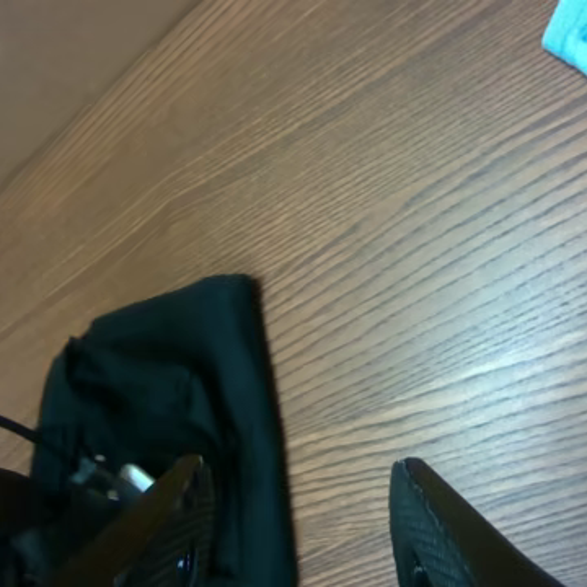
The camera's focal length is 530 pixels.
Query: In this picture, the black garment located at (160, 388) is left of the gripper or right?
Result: left
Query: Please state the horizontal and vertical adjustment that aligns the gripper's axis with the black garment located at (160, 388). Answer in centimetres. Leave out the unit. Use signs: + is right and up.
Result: -11.1, -17.2
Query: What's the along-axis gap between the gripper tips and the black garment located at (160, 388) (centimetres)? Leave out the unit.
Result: 27.5
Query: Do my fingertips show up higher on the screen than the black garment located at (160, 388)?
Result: no
